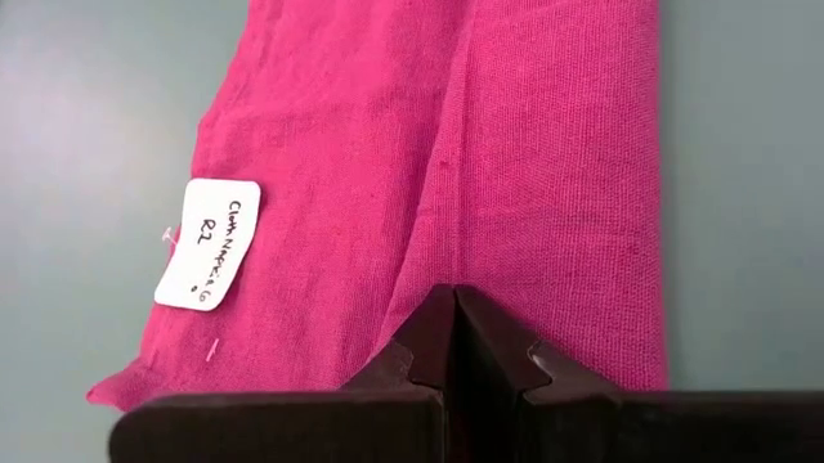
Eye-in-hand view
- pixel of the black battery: No black battery in view.
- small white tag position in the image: column 207, row 242
